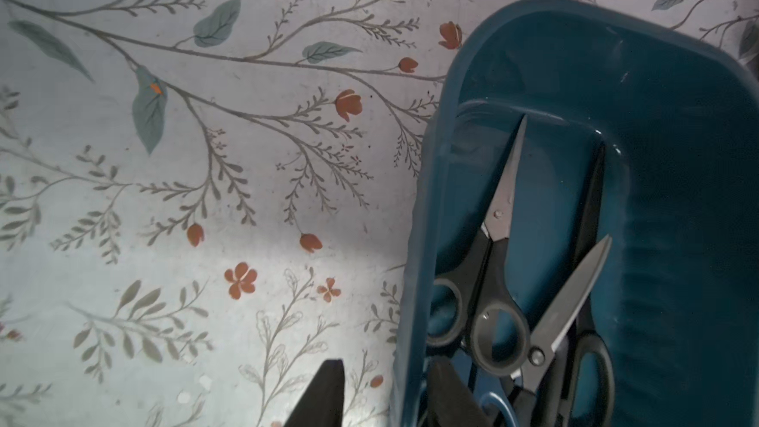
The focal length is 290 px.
To be in line with the dark teal storage box located at x=600, y=75, the fingertips should slide 111 mm right.
Relative to the gripper, the scissors located at x=578, y=340 is on the right.
To be aimed dead at the dark teal storage box located at x=600, y=75, I should move in my camera view up.
